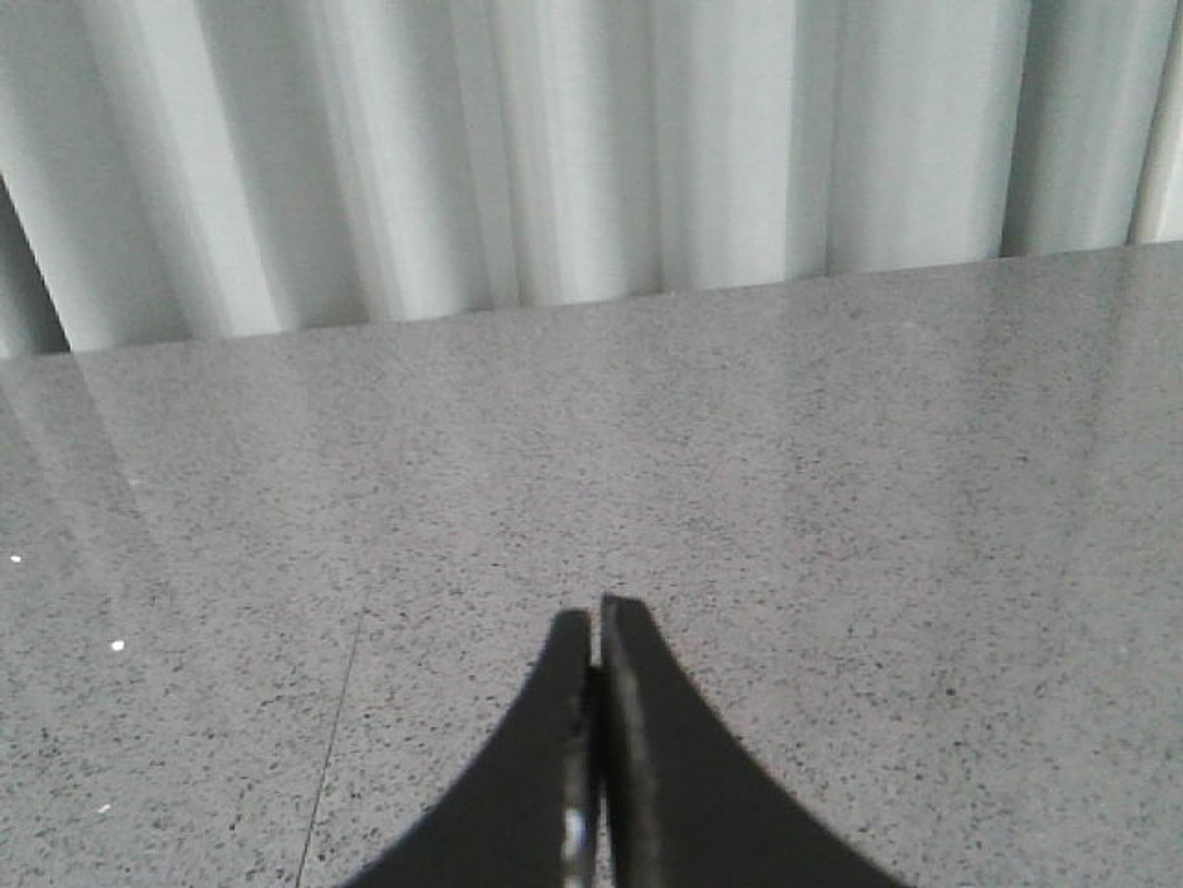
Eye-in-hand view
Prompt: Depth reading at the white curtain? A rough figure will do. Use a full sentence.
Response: Measured from the camera, the white curtain is 0.66 metres away.

